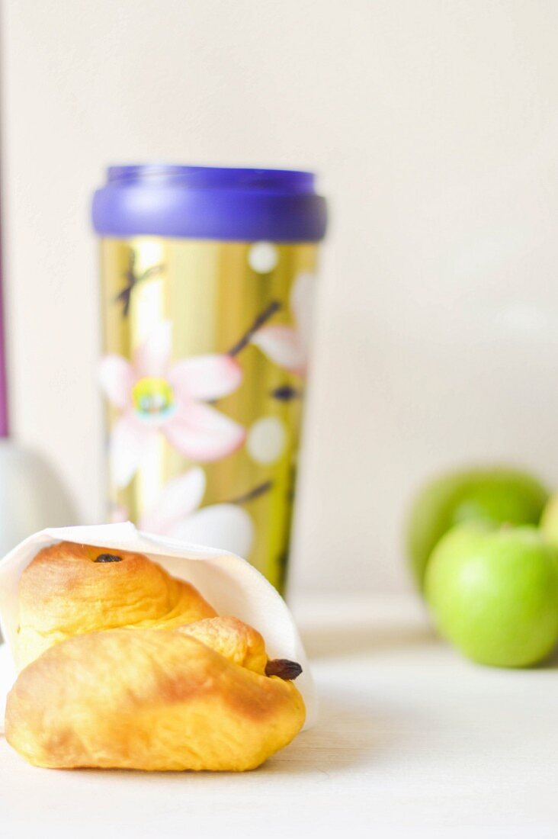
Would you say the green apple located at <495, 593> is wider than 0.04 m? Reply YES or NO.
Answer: YES.
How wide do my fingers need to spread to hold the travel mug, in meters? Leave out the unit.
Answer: 0.084
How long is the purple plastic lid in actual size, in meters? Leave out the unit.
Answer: 0.092
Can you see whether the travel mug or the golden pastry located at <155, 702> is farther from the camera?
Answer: travel mug
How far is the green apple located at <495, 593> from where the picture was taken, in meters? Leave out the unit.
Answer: 0.679
